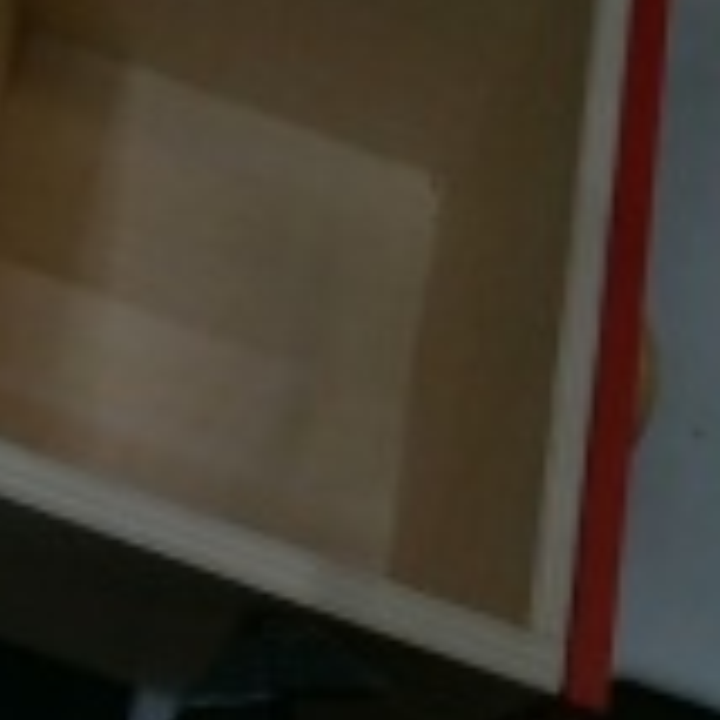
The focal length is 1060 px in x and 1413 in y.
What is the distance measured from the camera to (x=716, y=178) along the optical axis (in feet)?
0.936

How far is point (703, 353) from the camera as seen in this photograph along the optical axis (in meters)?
0.271

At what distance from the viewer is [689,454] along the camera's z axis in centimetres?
26.3

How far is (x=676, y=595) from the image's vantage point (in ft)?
0.828

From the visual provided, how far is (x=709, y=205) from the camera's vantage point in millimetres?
283

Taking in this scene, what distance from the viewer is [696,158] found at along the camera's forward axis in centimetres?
28.5
